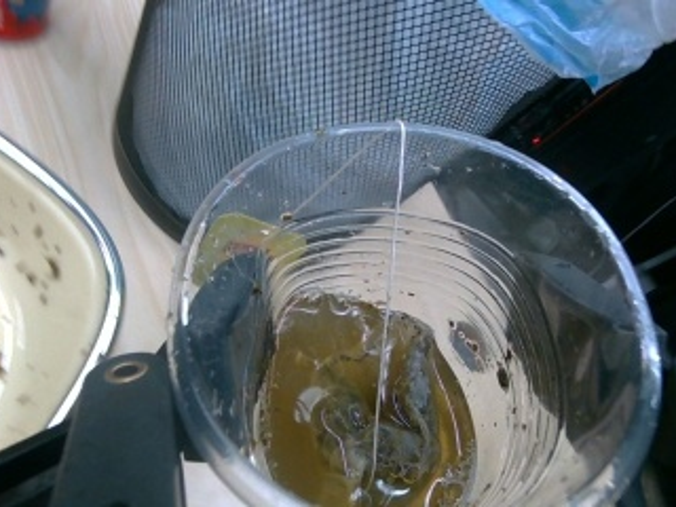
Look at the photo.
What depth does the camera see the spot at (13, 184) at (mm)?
approximately 120 mm
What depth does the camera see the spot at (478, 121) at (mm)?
approximately 226 mm
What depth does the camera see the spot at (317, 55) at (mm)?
approximately 193 mm
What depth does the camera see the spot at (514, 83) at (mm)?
approximately 204 mm
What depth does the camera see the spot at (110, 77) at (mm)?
approximately 328 mm
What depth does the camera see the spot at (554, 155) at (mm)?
approximately 1925 mm
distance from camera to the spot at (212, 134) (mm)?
approximately 242 mm
